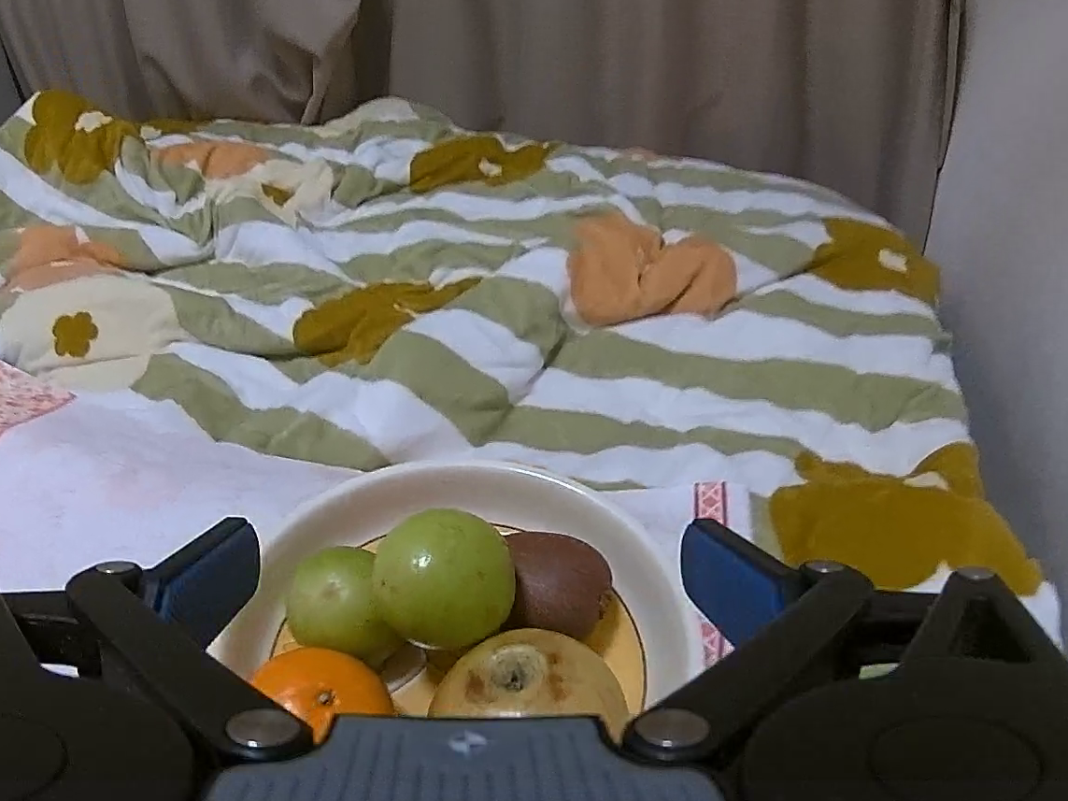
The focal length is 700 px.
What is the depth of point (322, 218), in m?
1.047
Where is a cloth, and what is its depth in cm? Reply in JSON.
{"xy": [629, 273], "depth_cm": 81.6}
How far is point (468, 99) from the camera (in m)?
1.360
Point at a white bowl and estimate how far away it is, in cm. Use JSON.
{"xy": [514, 496], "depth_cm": 33.1}
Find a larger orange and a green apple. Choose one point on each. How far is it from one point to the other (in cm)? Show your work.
Larger orange: pixel (317, 682), depth: about 22.6 cm
Green apple: pixel (442, 572), depth: about 23.9 cm
Gap in the image plane: about 6.0 cm
Depth gap = 23.9 - 22.6 = 1.3 cm
Total distance = sqrt(gap in the image plane^2 + depth gap^2) = sqrt(6.0^2 + 1.3^2) = 6.1 cm
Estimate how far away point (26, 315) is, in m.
0.802
